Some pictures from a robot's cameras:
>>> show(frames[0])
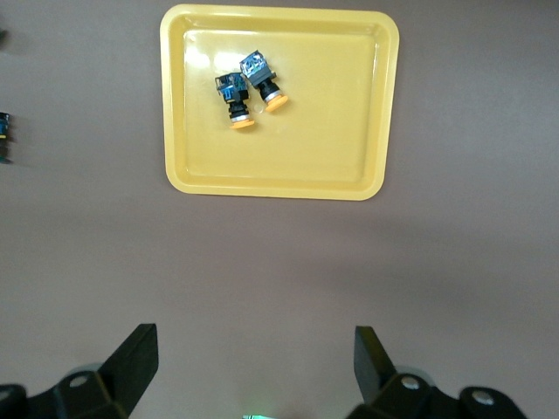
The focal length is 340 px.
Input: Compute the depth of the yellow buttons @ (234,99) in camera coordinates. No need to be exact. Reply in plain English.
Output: The yellow buttons @ (234,99) sits about 48 centimeters away.
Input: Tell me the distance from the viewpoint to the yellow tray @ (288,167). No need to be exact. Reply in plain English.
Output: Depth: 54 centimeters.
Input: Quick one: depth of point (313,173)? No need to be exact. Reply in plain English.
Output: The depth is 54 centimeters.
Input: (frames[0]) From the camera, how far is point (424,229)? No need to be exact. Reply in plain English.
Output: Close to 56 centimeters.
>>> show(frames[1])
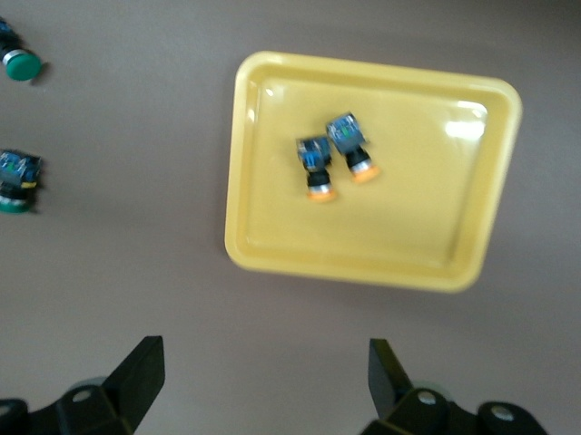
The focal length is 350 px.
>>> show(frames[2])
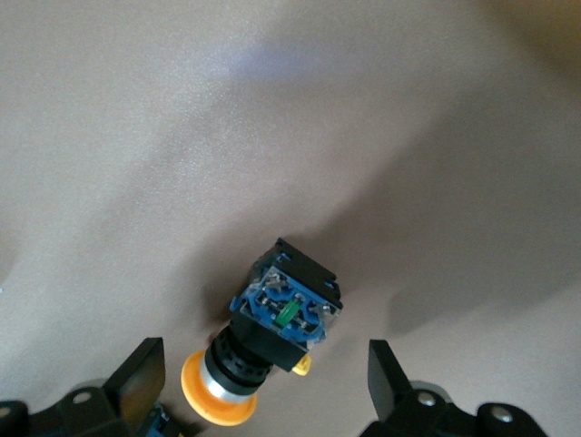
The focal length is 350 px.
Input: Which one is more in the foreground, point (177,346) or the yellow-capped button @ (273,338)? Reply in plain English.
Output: Looks like the yellow-capped button @ (273,338).
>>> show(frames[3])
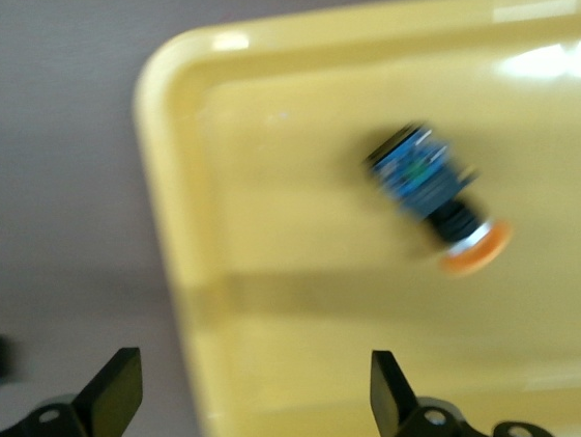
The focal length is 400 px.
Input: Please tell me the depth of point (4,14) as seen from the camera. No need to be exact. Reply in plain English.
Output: Somewhere near 21 centimeters.
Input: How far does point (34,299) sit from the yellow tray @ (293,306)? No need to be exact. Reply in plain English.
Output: My estimate is 17 centimeters.
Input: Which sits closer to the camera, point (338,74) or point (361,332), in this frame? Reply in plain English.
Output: I'd say point (338,74).
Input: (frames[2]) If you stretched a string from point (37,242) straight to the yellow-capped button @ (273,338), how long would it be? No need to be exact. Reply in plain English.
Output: Approximately 12 centimeters.
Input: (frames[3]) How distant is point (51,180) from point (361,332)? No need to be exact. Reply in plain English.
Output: Looks like 21 centimeters.
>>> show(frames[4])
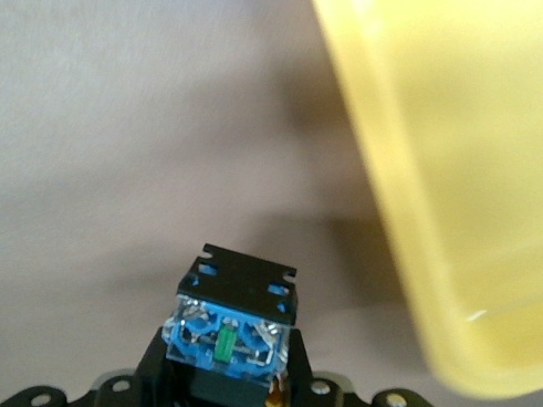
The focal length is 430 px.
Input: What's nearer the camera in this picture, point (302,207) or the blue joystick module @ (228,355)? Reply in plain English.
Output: The blue joystick module @ (228,355) is closer to the camera.
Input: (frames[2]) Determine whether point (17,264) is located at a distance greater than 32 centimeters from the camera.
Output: No
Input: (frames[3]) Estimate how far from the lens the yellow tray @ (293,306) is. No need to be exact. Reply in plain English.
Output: Somewhere near 26 centimeters.
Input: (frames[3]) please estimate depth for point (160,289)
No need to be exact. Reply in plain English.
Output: It's about 25 centimeters away.
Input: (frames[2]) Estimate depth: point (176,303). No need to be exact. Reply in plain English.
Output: About 17 centimeters from the camera.
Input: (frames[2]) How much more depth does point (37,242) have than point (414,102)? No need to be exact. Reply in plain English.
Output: That's about 3 centimeters.
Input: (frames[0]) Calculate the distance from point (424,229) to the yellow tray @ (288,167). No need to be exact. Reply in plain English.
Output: Close to 25 centimeters.
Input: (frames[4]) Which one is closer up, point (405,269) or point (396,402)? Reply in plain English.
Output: The closer one is point (396,402).
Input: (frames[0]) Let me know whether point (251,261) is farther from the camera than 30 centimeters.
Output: Yes
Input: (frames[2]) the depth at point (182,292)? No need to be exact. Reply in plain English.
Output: It's 17 centimeters away.
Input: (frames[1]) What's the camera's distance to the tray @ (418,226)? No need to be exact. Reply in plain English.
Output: The camera is 47 centimeters from the tray @ (418,226).
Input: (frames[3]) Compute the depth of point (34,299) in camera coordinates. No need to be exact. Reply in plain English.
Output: Its depth is about 26 centimeters.
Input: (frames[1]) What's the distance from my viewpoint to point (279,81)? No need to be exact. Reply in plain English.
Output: It's roughly 43 centimeters from the lens.
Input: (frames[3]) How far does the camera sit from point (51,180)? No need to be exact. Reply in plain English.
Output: Close to 24 centimeters.
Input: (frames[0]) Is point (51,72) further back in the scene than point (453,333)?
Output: No
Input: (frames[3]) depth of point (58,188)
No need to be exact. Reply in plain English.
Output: Around 24 centimeters.
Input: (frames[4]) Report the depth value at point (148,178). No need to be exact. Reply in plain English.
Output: It's about 19 centimeters away.
